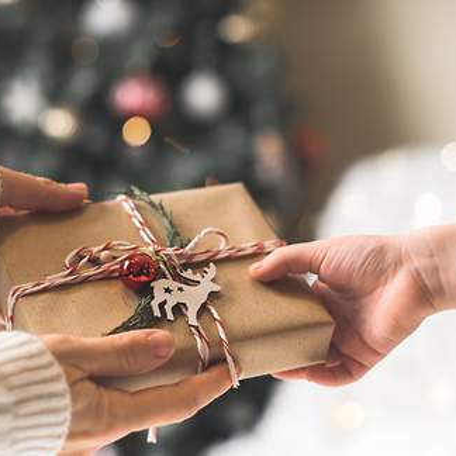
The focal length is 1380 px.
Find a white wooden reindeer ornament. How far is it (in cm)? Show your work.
Location: (185, 293)
Endpoints: (151, 306), (216, 283)
Apparent size = √((216 − 151)² + (306 − 283)²) = 69 px
Real size ≈ 4.2 cm
Distance from the camera = focal length × real size / apparent size = 1380 × 4.2 / 69 = 84.0 cm
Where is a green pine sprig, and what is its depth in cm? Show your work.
Location: (147, 296)
Endpoints: (138, 328), (159, 201)
Apparent size = √((159 − 138)² + (328 − 201)²) = 129 px
Real size ≈ 7.8 cm
Distance from the camera = focal length × real size / apparent size = 1380 × 7.8 / 129 = 83.4 cm
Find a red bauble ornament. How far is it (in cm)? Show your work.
Location: (140, 97)
Endpoints: (111, 95), (168, 102)
Apparent size = √((168 − 111)² + (102 − 95)²) = 57 px
Real size ≈ 6.1 cm
Distance from the camera = focal length × real size / apparent size = 1380 × 6.1 / 57 = 147.7 cm
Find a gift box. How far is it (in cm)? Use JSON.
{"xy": [109, 303], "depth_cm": 84.3}
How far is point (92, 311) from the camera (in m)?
0.836
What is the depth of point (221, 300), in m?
0.859
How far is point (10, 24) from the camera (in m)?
1.539
